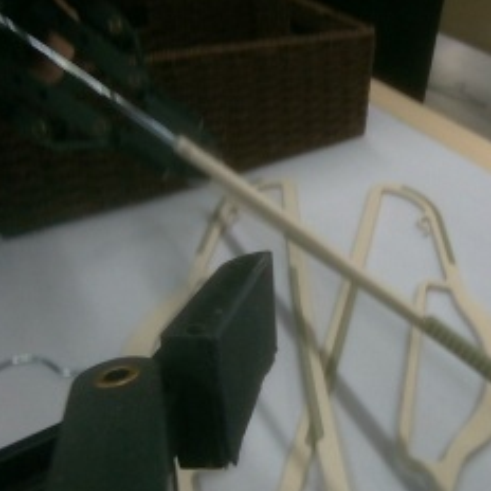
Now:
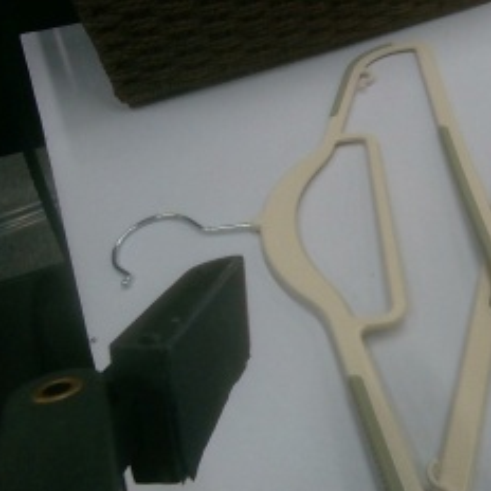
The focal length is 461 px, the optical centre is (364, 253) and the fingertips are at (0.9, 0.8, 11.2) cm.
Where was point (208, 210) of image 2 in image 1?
[67, 353]
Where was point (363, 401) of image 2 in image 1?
out of view
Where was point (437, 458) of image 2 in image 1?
out of view
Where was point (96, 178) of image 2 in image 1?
out of view
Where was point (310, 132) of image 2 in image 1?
[175, 269]
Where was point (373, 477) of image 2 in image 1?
out of view
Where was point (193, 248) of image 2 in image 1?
[48, 393]
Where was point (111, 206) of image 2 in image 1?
out of view
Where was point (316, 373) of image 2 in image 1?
out of view
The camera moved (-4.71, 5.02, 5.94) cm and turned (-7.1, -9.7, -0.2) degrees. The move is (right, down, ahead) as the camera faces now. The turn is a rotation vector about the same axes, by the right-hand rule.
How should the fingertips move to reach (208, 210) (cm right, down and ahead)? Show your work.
Same point in image 1: (67, 353)
Lens distortion: small
With the camera's turn undone = (67, 353) rotated by (7.1, 9.7, 0.2) degrees = (171, 288)
Disparity in y = 288 - 210 = 78 px
Pixels from centre = 288 - 253 = 35 px
Depth = (focal length * move down - pixels from centre * move ahead) / disparity = (461 * 5.02 - 35 * 5.94) / 78 = (2314.22 - 207.9) / 78 = 2106.32 / 78 = 27.0 cm
Right of the camera = (x - centre x) * depth / focal length = (208 - 364) * 27.0 / 461 = -9.1 cm
Down from the camera = (y - centre y) * depth / focal length = (210 - 253) * 27.0 / 461 = -2.5 cm
From the fingertips = (right, down, depth) - fingertips = (-9.1, -2.5, 27.0) - (0.9, 0.8, 11.2) = (-10.0, -3.3, 15.8) cm
If I closed now, would that point be between the fingertips? no
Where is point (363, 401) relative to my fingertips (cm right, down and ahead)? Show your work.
Same point in image 1: out of view, so can't triangulate
Estimated depth ≈ 18.5 cm
Right of the camera = (x - centre x) * depth / focal length = (363 - 364) * 18.5 / 461 = 0.0 cm
Down from the camera = (y - centre y) * depth / focal length = (401 - 253) * 18.5 / 461 = 5.9 cm
From the fingertips = (right, down, depth) - fingertips = (0.0, 5.9, 18.5) - (0.9, 0.8, 11.2) = (-0.9, 5.1, 7.3) cm
If I closed now, would that point be between the fingertips? no
